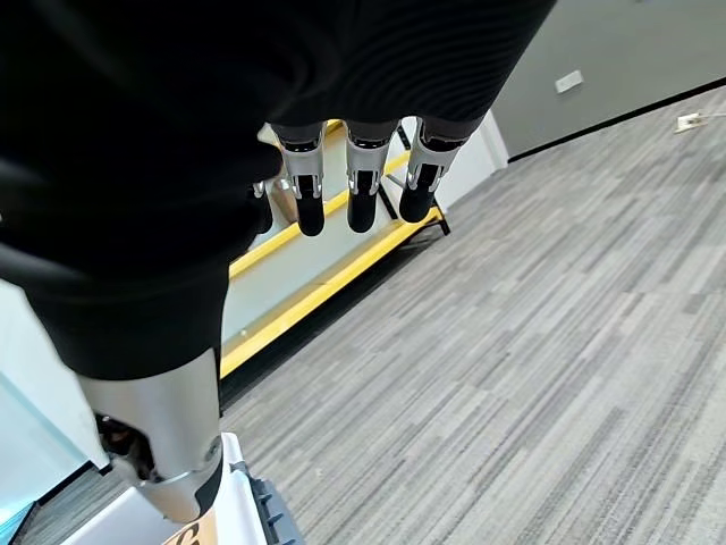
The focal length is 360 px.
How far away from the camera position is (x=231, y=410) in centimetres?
153.3

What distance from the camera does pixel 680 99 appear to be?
146.8cm

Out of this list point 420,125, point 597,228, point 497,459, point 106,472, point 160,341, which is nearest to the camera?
point 160,341

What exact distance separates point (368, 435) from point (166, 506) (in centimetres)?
89.8

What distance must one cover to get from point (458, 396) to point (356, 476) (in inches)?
11.59

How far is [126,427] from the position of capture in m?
0.063

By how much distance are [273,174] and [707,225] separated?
117.9cm

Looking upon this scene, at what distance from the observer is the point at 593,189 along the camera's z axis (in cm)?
130.2

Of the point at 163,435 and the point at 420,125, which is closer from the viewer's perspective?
the point at 163,435

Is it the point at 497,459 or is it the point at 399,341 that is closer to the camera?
the point at 497,459

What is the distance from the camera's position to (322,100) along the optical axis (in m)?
0.079

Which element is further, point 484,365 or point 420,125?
point 484,365

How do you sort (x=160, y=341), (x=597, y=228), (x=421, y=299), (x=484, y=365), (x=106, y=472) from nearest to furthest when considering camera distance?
1. (x=160, y=341)
2. (x=484, y=365)
3. (x=597, y=228)
4. (x=421, y=299)
5. (x=106, y=472)

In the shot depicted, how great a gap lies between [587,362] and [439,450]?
341 mm

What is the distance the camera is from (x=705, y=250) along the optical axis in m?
0.786

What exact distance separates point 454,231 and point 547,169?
20.90 inches

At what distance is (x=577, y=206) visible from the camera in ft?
4.152

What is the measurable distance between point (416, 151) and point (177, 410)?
0.409ft

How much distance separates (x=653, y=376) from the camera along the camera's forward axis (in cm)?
60.7

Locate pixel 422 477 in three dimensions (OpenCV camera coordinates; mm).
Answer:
(150, 366, 701)

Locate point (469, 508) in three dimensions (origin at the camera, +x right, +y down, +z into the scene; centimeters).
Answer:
(20.5, 36.2, 59.7)

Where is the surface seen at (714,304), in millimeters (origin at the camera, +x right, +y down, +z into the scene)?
(681, 28, 657)

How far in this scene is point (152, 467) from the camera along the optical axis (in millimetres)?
68
